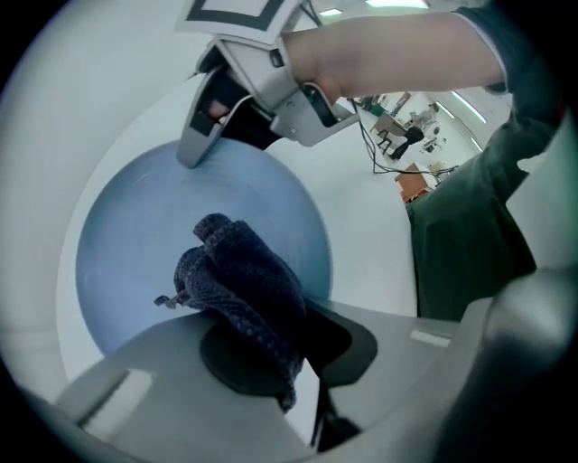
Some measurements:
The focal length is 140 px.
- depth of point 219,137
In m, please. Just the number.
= 0.102
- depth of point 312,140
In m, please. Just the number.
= 0.105
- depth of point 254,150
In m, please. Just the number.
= 0.131
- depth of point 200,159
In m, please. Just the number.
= 0.114
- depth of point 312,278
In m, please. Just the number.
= 0.132
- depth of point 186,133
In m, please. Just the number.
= 0.085
